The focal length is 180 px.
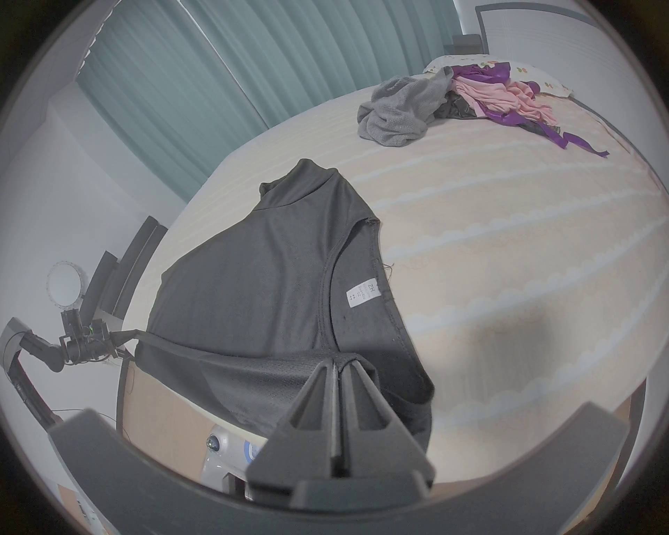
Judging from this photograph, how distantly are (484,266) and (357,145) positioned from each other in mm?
338

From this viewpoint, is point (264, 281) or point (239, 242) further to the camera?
point (239, 242)

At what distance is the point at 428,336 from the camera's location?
0.131 metres

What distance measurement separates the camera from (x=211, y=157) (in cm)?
148.2

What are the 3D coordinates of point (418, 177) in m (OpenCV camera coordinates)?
(0.118, -0.127, 0.224)

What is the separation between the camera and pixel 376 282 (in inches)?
6.66

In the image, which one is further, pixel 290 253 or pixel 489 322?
pixel 290 253

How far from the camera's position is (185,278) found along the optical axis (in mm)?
317

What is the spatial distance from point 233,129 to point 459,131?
5.926 ft

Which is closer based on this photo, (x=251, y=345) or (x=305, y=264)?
(x=251, y=345)

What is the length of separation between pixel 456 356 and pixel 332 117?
0.778 m

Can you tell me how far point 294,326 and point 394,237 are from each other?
14.3 centimetres

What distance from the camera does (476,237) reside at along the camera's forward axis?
0.151m

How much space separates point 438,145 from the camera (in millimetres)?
246

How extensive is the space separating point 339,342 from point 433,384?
0.280 feet

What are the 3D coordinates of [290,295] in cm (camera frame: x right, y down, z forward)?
(-4.9, 3.2, 20.1)

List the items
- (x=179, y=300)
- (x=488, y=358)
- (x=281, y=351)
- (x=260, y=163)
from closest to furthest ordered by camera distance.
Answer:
(x=488, y=358)
(x=281, y=351)
(x=179, y=300)
(x=260, y=163)

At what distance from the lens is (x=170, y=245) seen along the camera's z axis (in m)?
0.581

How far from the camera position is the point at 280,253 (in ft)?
0.801

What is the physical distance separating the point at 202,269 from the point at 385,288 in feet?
1.099

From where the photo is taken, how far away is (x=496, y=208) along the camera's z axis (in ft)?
0.506

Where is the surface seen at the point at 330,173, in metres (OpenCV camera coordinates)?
(-0.006, -0.157, 0.283)

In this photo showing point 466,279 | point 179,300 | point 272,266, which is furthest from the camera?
point 179,300
